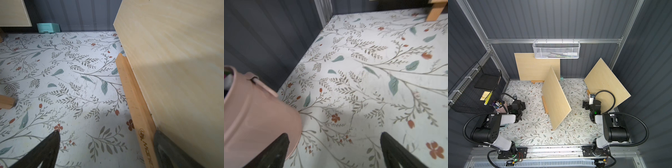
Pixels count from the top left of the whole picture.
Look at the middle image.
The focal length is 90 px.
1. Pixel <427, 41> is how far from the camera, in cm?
Approximately 19.9 cm.
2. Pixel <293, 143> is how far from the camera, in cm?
Approximately 14.3 cm.
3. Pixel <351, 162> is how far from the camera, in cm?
Approximately 12.5 cm.
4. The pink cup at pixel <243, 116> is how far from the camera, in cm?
Approximately 7.9 cm.
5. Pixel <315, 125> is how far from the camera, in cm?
Approximately 16.2 cm.
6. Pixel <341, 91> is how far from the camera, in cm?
Approximately 18.5 cm.
